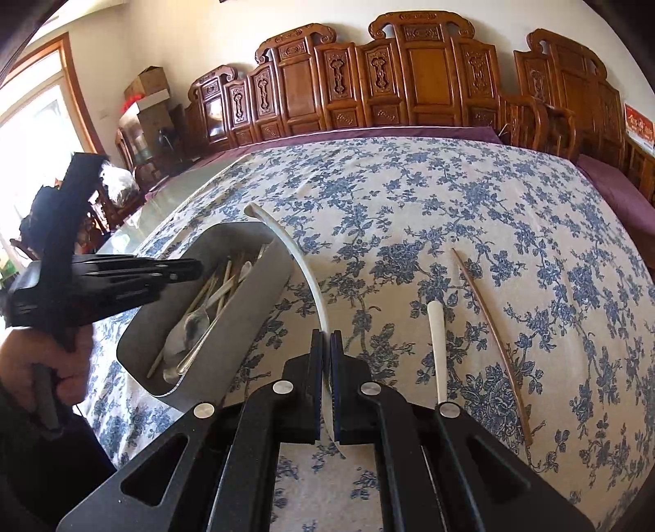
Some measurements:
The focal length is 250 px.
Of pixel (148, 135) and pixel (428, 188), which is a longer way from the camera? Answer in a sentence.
Comparing pixel (148, 135) with pixel (428, 188), the object at greater depth is pixel (148, 135).

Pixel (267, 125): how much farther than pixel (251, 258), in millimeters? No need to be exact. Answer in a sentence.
Pixel (267, 125) is more remote from the camera than pixel (251, 258) by 1013 mm.

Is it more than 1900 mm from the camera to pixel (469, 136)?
no

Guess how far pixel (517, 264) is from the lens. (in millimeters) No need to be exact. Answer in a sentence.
The distance from the camera to pixel (517, 264) is 216 mm.

